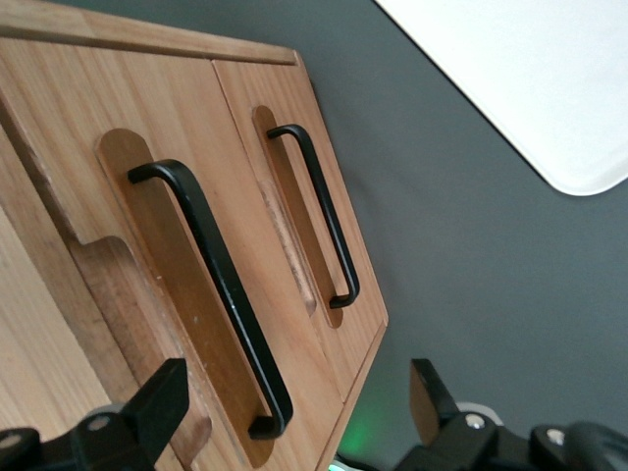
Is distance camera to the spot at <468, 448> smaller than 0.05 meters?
no
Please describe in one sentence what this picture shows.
The picture shows a light wooden cabinet with two black handles, seen at a tilt between the dark jaws of a gripper, with part of a smooth white object at the upper right.
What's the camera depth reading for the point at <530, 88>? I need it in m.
0.338
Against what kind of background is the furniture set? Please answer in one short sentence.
It is set against a plain, dark grey surface.
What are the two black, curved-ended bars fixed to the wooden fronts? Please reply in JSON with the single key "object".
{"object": "handles"}
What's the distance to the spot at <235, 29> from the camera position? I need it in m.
0.427
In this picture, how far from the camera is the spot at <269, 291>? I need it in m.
0.277
